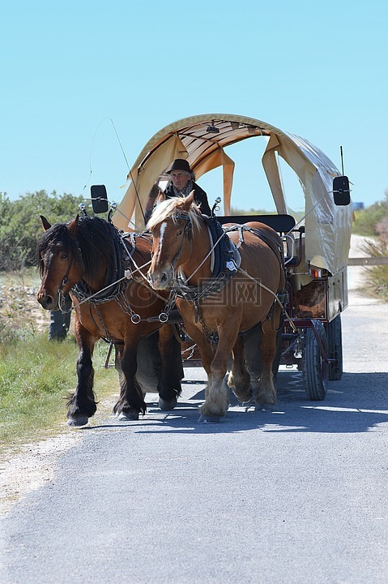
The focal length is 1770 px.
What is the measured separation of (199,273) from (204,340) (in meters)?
0.93

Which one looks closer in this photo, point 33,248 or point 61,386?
point 61,386

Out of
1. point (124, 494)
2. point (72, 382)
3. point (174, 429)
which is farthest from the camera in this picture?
point (72, 382)

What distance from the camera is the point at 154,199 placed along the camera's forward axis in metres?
20.8

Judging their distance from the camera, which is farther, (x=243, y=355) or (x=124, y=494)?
(x=243, y=355)

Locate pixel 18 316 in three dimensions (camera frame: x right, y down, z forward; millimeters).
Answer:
(-3464, 487, 34884)

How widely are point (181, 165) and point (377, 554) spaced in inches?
421

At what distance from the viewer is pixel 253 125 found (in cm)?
1950

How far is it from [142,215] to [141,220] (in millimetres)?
59

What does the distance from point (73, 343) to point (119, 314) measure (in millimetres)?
12474

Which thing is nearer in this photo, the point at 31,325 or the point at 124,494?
the point at 124,494

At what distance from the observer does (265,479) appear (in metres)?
11.1

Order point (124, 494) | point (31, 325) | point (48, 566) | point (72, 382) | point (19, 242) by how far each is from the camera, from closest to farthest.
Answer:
1. point (48, 566)
2. point (124, 494)
3. point (72, 382)
4. point (31, 325)
5. point (19, 242)

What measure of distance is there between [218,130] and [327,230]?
2172mm

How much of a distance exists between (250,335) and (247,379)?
512 mm

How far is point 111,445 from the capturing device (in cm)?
1378

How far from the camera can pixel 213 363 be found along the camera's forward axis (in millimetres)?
15511

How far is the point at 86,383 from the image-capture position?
52.6 ft

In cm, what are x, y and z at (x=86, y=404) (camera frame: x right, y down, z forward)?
(-97, 101, 1594)

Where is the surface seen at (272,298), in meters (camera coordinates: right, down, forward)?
(0.77, 0.07, 17.40)

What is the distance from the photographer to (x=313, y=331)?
18.7 meters

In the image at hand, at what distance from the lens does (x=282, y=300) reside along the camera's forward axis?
18.0 meters

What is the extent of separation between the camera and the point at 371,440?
13.5 m
